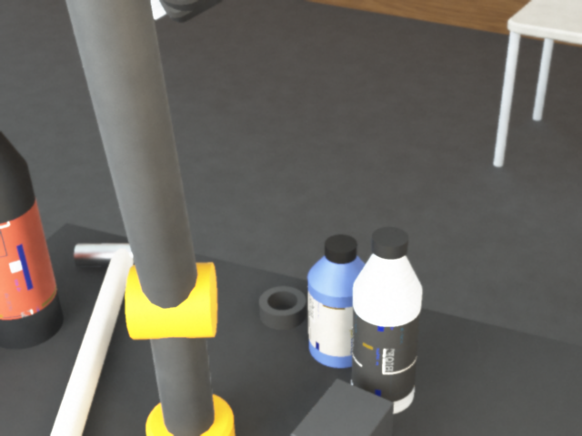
> how far away is the spot at (309, 70) from the camera in this shot
1: 198.3 centimeters
2: 317.2 centimeters
3: 77.5 centimeters
4: 124.0 centimeters
2: 317.2 centimeters
> how far away is the hammer seen at (95, 332) from the camera in this shot
1: 133.9 centimeters
2: 78.8 centimeters
2: 78.8 centimeters
> how far away is the bottle seen at (333, 302) from the camera in this shot
1: 153.3 centimeters
2: 321.8 centimeters
3: 73.0 centimeters
3: 73.0 centimeters
> how far away is the spot at (249, 150) from the camera in this shot
1: 909.6 centimeters
2: 487.0 centimeters
3: 139.6 centimeters
4: 260.8 centimeters
4: 260.8 centimeters
> how far away is the spot at (77, 308) from the camera in this shot
1: 86.2 centimeters
2: 52.9 centimeters
3: 140.6 centimeters
1: 86.2 centimeters
